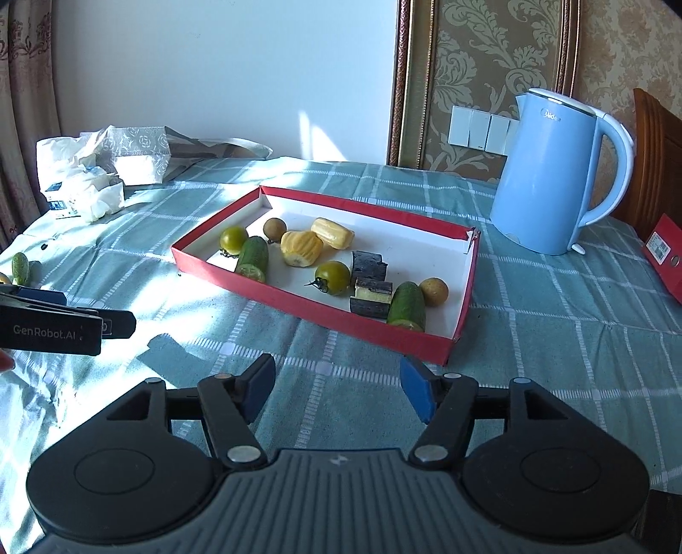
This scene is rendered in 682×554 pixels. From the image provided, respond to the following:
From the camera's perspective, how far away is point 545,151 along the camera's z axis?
1.130 feet

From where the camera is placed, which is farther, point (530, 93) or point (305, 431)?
point (530, 93)

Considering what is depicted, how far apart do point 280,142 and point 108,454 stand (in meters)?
0.862

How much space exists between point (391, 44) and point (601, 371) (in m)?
0.716

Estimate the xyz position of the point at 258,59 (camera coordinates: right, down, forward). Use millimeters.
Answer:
(-200, -565, 639)

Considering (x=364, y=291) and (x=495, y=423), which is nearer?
(x=495, y=423)

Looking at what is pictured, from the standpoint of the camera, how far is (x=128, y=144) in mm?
513

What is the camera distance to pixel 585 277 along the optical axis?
1.204ft

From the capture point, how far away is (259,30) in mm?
586

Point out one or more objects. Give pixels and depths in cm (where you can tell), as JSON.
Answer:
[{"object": "shallow red tray", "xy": [307, 298]}, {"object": "teal checked tablecloth", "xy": [554, 307], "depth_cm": 31.9}, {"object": "blue electric kettle", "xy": [550, 175], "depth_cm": 35.4}]

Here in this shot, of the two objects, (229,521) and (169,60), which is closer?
(229,521)

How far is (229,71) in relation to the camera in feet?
2.189

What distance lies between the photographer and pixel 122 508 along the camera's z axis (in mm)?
34

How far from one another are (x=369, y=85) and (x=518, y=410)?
2.484ft

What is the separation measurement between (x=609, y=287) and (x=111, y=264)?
71.6 centimetres

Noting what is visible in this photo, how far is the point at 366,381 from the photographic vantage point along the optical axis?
25.0 centimetres

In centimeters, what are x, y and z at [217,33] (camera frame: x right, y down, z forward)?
(-31.4, -65.3, 59.7)

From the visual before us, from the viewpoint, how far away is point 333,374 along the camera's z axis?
0.835 feet
